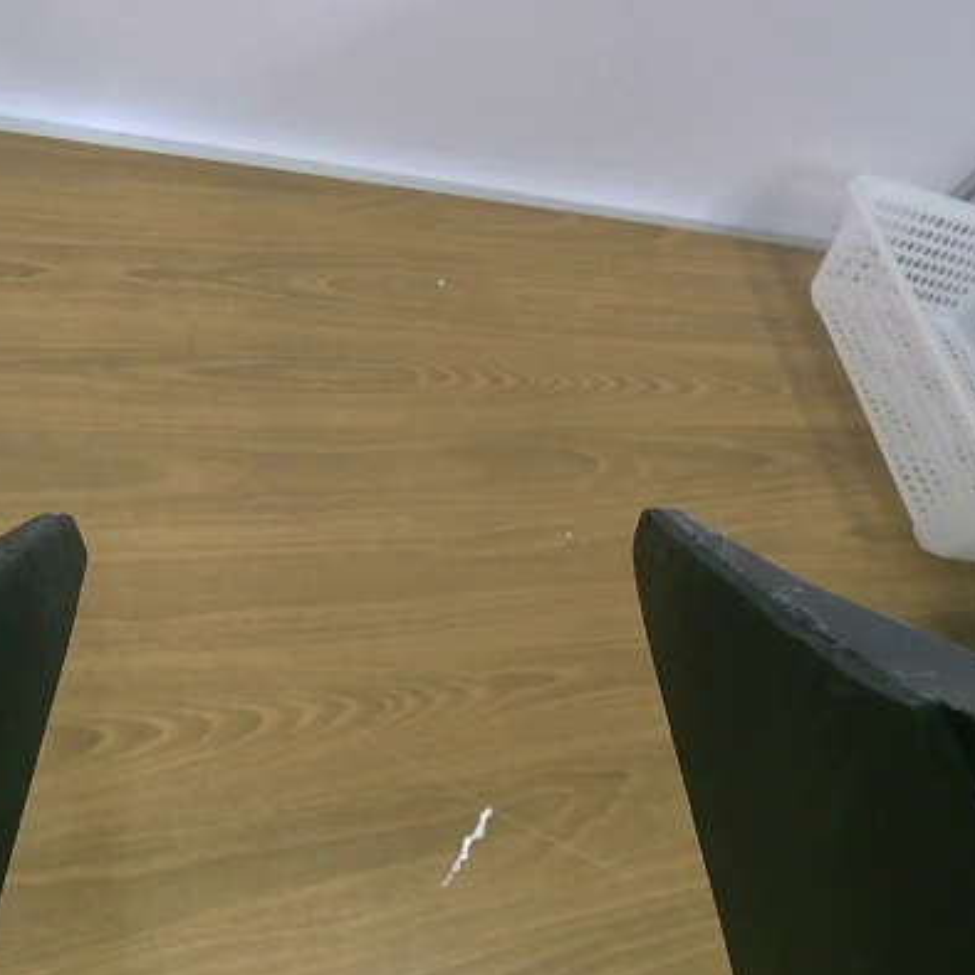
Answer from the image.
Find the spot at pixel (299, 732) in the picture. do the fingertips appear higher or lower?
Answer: higher
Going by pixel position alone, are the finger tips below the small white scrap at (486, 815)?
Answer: no
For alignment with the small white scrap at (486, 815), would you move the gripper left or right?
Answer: right
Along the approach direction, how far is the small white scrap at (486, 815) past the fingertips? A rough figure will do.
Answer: approx. 65 mm
